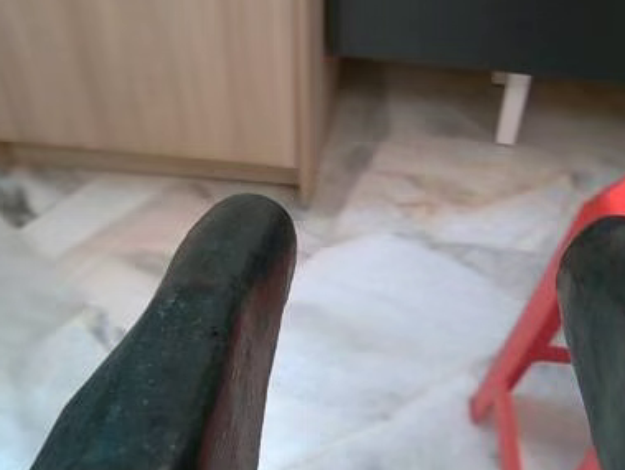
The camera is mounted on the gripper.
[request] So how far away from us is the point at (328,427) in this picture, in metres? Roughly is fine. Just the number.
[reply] 0.89
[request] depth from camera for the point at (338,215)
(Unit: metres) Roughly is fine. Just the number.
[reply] 1.18
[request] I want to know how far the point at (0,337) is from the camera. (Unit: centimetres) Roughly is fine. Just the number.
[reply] 99
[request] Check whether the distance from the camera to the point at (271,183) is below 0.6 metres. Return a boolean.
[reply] false
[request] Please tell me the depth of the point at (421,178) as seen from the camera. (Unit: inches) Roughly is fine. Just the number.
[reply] 50
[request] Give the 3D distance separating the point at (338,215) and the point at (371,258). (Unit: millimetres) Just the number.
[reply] 118
